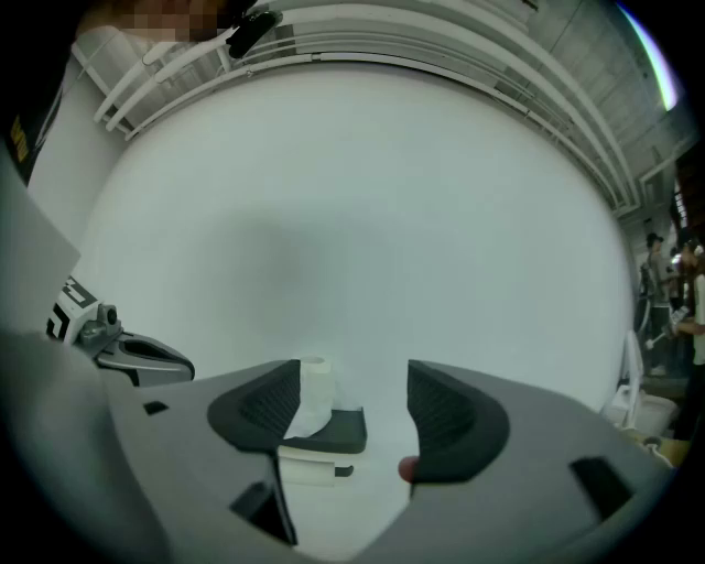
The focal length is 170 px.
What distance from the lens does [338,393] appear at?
26.0 centimetres

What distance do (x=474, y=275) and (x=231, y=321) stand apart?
0.51 meters

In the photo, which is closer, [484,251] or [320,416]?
[320,416]

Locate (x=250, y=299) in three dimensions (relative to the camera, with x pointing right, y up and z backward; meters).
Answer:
(-0.195, -0.036, -0.286)

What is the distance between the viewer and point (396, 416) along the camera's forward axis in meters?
0.26

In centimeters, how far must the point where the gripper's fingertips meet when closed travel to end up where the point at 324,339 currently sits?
18.5

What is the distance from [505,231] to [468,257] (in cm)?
16.7

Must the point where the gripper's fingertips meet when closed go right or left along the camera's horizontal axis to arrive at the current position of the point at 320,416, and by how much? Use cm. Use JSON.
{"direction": "left", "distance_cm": 4.5}

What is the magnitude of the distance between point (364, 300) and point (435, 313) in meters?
0.14

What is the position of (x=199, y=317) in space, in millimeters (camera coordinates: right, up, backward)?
(-324, -79, -272)

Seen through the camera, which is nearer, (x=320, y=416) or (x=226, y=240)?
(x=320, y=416)

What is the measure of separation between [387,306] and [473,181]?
0.43 metres

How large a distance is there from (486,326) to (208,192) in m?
0.75

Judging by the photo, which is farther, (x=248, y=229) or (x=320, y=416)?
(x=248, y=229)

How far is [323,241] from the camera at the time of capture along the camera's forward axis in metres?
0.31

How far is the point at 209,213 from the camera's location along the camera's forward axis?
317 mm

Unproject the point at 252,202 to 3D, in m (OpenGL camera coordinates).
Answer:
(-0.228, 0.178, -0.324)

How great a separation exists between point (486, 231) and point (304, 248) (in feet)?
1.39

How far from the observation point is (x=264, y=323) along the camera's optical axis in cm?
27.9

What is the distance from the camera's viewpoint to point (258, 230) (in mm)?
311

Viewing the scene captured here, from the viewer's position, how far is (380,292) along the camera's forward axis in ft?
0.98

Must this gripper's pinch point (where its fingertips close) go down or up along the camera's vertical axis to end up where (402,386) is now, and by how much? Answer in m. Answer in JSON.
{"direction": "down", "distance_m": 0.140}

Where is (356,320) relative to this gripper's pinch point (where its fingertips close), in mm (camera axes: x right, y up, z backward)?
(12, -17, -181)

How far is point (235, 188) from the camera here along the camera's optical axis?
1.084 ft

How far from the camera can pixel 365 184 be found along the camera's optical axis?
0.34 meters
